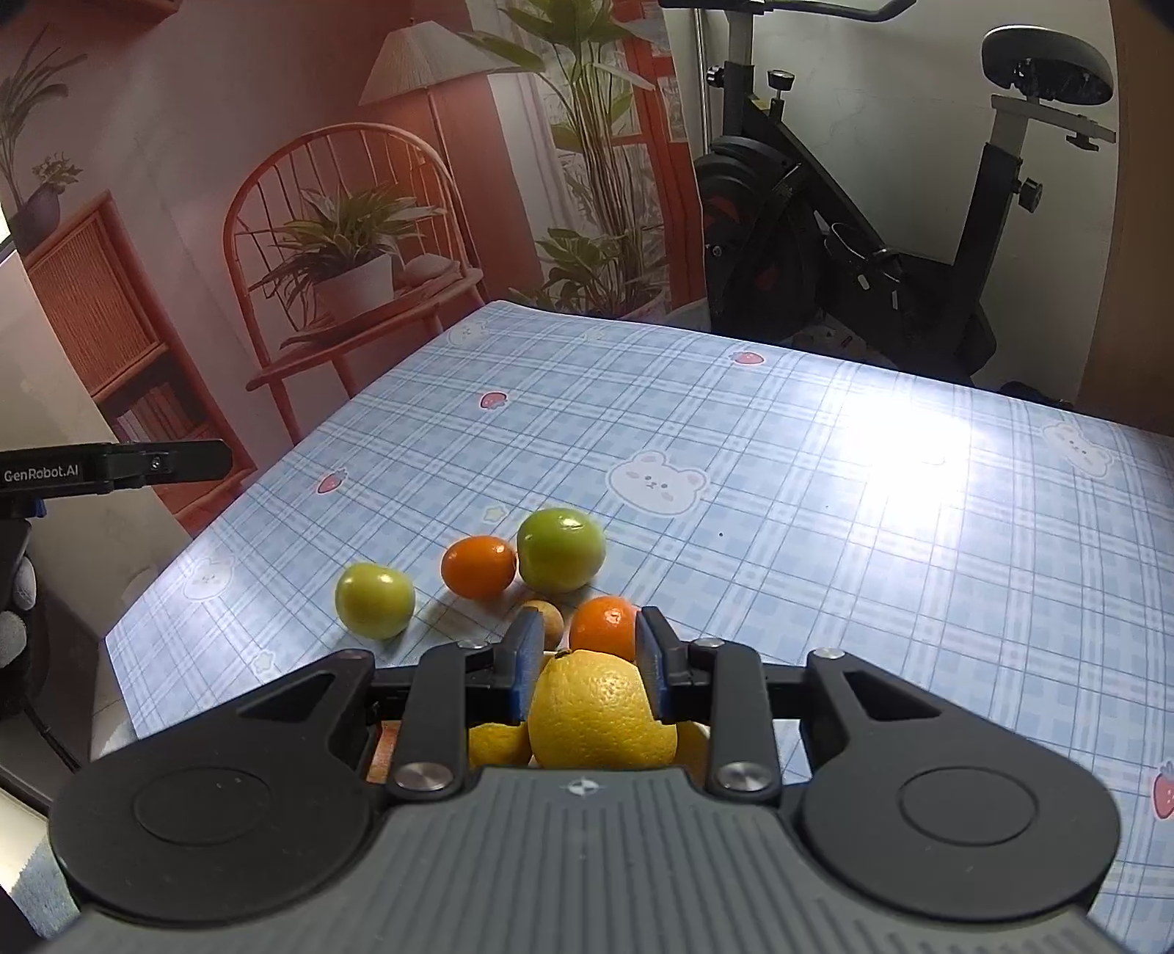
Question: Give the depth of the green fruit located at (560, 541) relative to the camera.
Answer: around 28.5 cm

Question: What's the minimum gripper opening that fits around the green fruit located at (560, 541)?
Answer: around 4.7 cm

